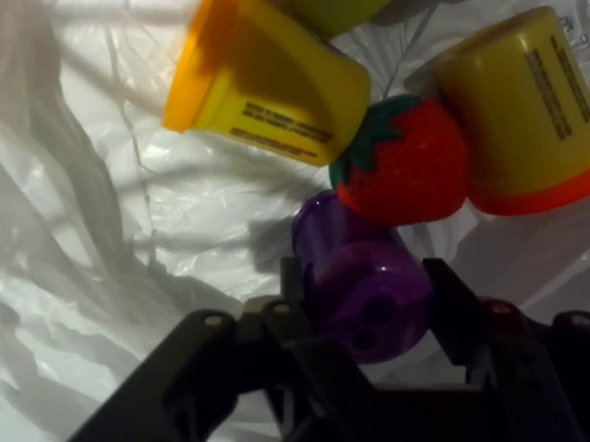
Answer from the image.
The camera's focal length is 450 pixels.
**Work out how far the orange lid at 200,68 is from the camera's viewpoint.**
Close to 12.2 centimetres.

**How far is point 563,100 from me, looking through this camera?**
About 13.8 centimetres from the camera.

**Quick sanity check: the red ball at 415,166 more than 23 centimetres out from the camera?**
No.

